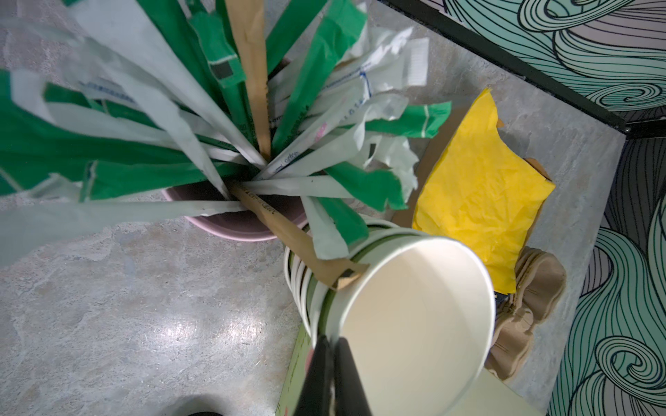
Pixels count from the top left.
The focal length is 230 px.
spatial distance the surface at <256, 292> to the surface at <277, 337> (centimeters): 7
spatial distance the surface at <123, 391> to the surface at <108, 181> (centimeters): 33
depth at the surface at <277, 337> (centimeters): 32
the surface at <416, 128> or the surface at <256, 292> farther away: surface at <256, 292>
